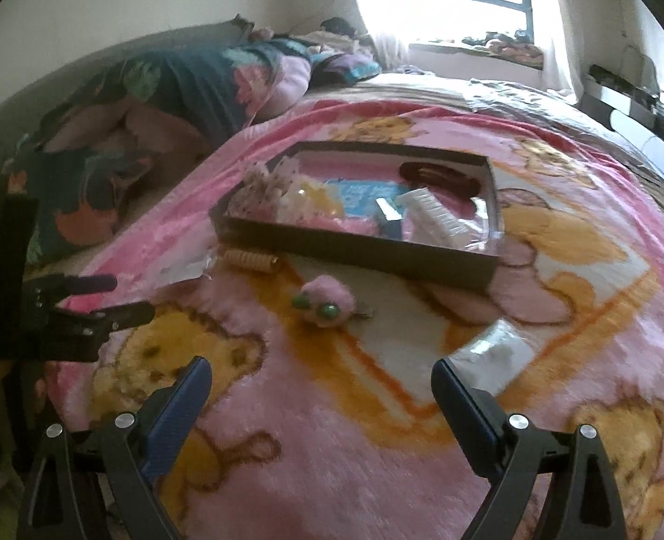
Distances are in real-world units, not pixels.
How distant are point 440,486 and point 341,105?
75.4cm

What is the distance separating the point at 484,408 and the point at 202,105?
62.0 centimetres

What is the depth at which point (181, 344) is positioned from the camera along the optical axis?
0.209 meters

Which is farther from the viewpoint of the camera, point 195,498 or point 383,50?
point 383,50

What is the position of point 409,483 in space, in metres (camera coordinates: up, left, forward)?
(-0.116, -0.044, 0.120)

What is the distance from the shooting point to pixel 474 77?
6.419 feet

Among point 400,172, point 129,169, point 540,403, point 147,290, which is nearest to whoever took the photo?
point 540,403

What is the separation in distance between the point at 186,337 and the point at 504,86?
177.7cm

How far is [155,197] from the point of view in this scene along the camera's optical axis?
49.4 centimetres

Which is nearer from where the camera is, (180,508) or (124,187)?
(180,508)

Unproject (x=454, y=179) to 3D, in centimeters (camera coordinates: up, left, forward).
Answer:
(11.3, -15.3, 32.1)

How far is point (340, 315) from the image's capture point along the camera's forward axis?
198 mm

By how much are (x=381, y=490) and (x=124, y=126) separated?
803 mm

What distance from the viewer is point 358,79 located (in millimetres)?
1136

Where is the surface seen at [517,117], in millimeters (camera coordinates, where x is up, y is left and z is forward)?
(426, -514, 580)

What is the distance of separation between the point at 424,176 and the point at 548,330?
0.245 meters

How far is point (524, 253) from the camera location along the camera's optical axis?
24.6 cm

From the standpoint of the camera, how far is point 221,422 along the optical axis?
0.156 metres

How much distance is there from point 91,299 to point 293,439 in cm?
32.7

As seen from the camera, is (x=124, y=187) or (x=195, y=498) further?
(x=124, y=187)

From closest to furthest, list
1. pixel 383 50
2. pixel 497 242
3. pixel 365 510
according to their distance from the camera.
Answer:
pixel 365 510
pixel 497 242
pixel 383 50

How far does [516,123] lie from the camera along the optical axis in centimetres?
52.5

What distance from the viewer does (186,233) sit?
0.351 metres
